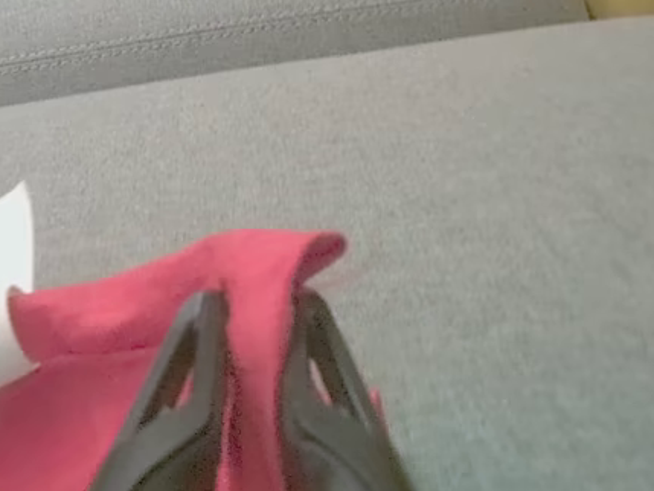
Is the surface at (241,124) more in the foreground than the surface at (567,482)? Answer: no
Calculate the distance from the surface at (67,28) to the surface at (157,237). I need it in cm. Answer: about 31.0 cm
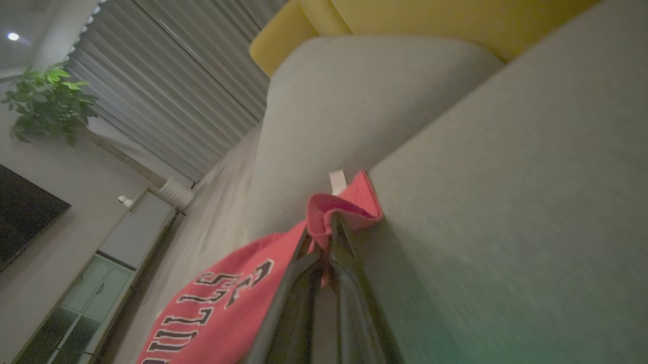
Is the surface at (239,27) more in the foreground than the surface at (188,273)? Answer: no
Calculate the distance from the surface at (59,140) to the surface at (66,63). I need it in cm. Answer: about 105.9 cm
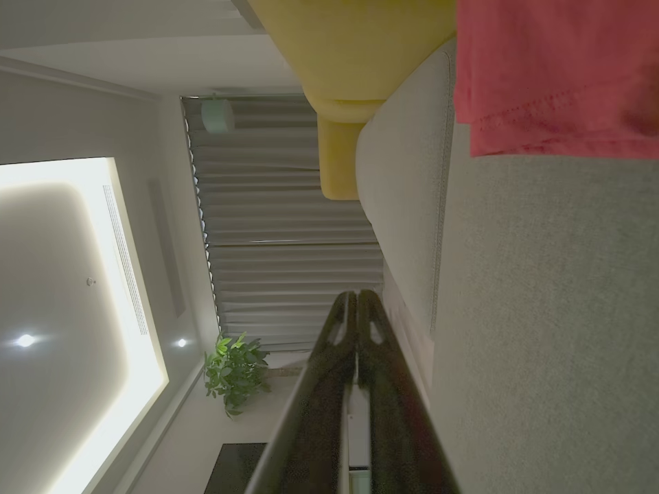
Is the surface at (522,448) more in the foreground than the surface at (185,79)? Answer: yes
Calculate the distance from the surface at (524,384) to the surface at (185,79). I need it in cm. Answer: about 308.6 cm
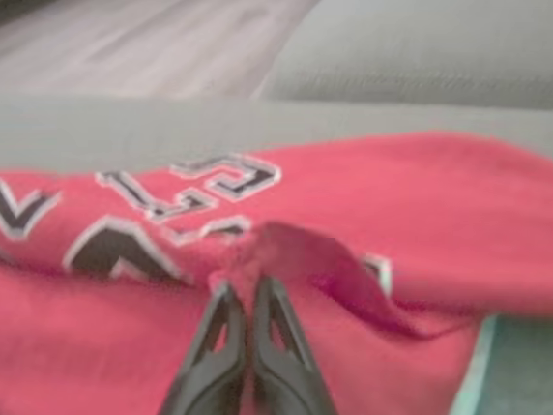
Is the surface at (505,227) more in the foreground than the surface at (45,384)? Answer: no
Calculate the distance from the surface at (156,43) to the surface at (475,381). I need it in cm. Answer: about 179.8 cm
